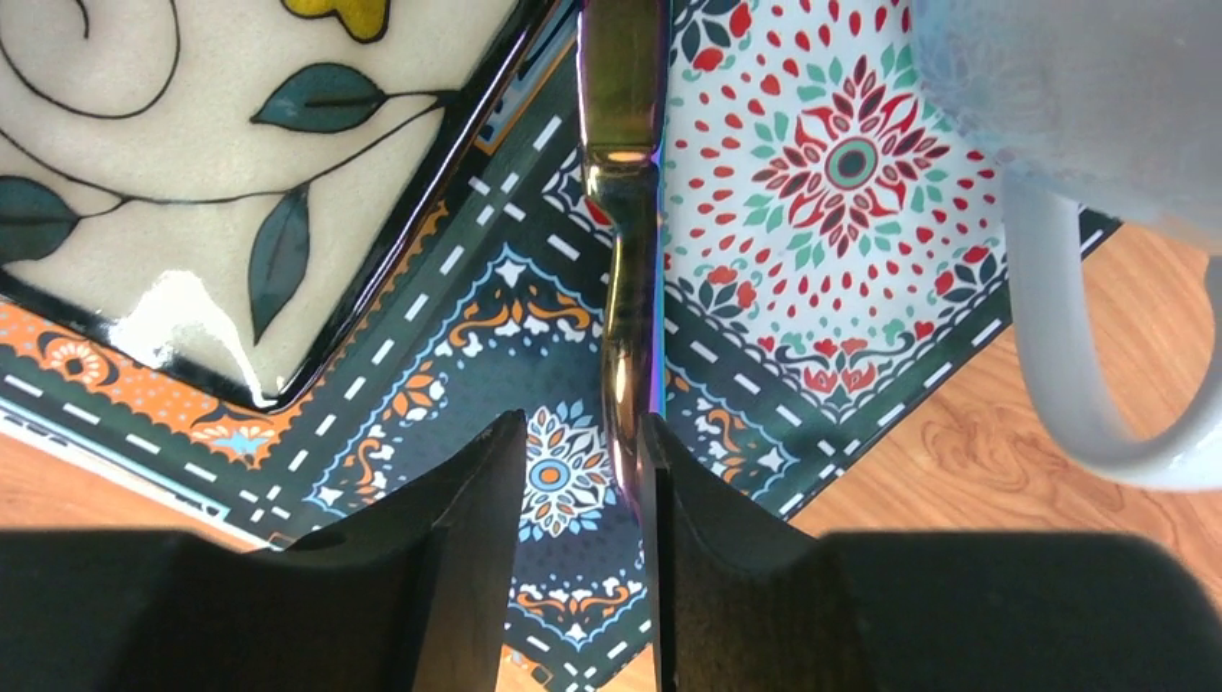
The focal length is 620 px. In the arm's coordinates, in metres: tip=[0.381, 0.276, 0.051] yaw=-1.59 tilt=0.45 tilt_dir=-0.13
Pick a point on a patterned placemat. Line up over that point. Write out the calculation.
Patterned placemat: at (837, 260)
Where the gripper would land: (579, 379)
Gap right in the picture ≈ 0.065 m
Gap up in the picture ≈ 0.033 m
Picture right, in the arm's axes = (cos(yaw), sin(yaw)) = (cos(-1.59), sin(-1.59)) = (-0.019, -1.000)
Picture up, in the arm's axes = (-sin(yaw), cos(yaw)) = (1.000, -0.019)
Move = gap right * picture right + gap up * picture up = 0.065 * (-0.019, -1.000) + 0.033 * (1.000, -0.019) = (0.032, -0.066) m
Goal = tip + move = (0.381, 0.276) + (0.032, -0.066) = (0.413, 0.210) m
Length of the move = sqrt(0.032^2 + (-0.066)^2) = 0.073 m
Lined up to begin with (within 0.02 m)? 0.073 >= 0.02, so no
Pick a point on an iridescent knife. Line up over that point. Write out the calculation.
Iridescent knife: at (626, 198)
Where the gripper would land: (579, 379)
Gap right in the picture ≈ 0.011 m
Gap up in the picture ≈ 0.051 m
Picture right, in the arm's axes = (cos(yaw), sin(yaw)) = (cos(-1.59), sin(-1.59)) = (-0.019, -1.000)
Picture up, in the arm's axes = (-sin(yaw), cos(yaw)) = (1.000, -0.019)
Move = gap right * picture right + gap up * picture up = 0.011 * (-0.019, -1.000) + 0.051 * (1.000, -0.019) = (0.051, -0.012) m
Goal = tip + move = (0.381, 0.276) + (0.051, -0.012) = (0.432, 0.264) m
Length of the move = sqrt(0.051^2 + (-0.012)^2) = 0.052 m
Lined up to begin with (within 0.02 m)? 0.052 >= 0.02, so no
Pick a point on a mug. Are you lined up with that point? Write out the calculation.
Mug: at (1075, 85)
Where the gripper would land: (579, 379)
Gap right in the picture ≈ 0.071 m
Gap up in the picture ≈ 0.076 m
Picture right, in the arm's axes = (cos(yaw), sin(yaw)) = (cos(-1.59), sin(-1.59)) = (-0.019, -1.000)
Picture up, in the arm's axes = (-sin(yaw), cos(yaw)) = (1.000, -0.019)
Move = gap right * picture right + gap up * picture up = 0.071 * (-0.019, -1.000) + 0.076 * (1.000, -0.019) = (0.075, -0.072) m
Goal = tip + move = (0.381, 0.276) + (0.075, -0.072) = (0.456, 0.204) m
Length of the move = sqrt(0.075^2 + (-0.072)^2) = 0.104 m
Lined up (within 0.02 m)? 0.104 >= 0.02, so no
